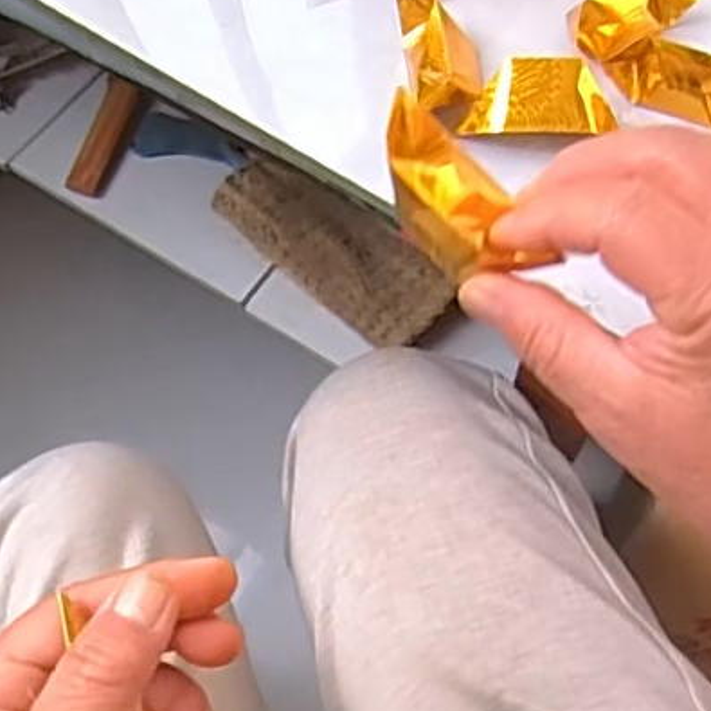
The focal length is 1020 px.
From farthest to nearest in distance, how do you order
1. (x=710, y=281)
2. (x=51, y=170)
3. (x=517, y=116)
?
1. (x=51, y=170)
2. (x=517, y=116)
3. (x=710, y=281)

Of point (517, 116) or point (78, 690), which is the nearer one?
point (78, 690)

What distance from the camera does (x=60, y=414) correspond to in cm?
107.3

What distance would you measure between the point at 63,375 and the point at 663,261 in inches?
35.37

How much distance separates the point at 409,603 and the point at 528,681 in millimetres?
65

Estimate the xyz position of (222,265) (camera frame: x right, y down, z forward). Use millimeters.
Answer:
(-87, -59, 670)

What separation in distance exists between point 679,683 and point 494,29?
311 mm

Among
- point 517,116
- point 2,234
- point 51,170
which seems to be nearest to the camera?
point 517,116

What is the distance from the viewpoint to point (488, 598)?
0.457 metres

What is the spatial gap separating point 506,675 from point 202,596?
184mm

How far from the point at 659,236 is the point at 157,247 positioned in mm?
477

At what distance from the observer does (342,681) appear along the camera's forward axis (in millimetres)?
496

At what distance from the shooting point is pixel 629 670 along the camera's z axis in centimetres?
44.2

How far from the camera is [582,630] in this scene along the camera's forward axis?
44.8 centimetres

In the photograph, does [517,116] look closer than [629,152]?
No

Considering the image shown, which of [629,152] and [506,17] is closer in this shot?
[629,152]

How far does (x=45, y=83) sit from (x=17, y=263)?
33.7 centimetres

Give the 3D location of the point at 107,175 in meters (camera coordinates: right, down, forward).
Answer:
(-0.168, -0.122, 0.698)

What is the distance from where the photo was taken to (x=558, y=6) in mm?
473

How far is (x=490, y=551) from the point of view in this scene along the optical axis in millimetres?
467

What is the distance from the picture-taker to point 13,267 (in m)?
1.033

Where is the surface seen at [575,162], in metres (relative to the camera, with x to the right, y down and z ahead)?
(0.061, -0.054, 0.280)

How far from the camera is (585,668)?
1.429 feet
